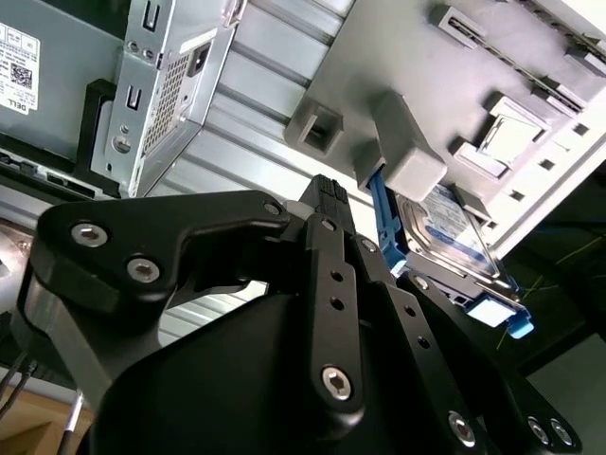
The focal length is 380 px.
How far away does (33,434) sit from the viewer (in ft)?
3.013

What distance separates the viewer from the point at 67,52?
180mm

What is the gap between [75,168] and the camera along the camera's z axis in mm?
204

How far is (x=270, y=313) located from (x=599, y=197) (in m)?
1.506

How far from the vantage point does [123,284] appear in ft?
0.219

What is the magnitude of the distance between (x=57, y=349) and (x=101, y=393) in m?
0.018

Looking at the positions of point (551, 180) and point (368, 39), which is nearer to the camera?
point (368, 39)

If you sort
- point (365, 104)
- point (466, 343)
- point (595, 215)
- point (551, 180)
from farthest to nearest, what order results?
1. point (595, 215)
2. point (551, 180)
3. point (365, 104)
4. point (466, 343)

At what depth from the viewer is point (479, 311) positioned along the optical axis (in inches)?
10.16

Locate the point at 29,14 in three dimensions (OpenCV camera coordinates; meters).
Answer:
(-0.126, -0.098, 0.172)

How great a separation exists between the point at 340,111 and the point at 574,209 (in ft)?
4.144

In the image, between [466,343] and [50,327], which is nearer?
[50,327]

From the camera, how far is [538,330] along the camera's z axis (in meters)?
1.606

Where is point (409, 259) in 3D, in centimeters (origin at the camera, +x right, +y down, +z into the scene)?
(6.9, 2.1, 24.1)

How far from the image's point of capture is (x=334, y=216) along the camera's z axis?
140 mm

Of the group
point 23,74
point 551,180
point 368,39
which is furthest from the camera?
point 551,180

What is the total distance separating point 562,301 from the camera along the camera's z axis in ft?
4.926

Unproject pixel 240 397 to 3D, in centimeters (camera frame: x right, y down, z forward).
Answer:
(-1.0, 2.9, 6.2)

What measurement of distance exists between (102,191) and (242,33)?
187 millimetres

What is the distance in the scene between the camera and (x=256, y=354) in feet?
0.237

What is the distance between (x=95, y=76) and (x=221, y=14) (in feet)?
0.308

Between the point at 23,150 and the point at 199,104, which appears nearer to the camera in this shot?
the point at 23,150

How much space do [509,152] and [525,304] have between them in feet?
4.744
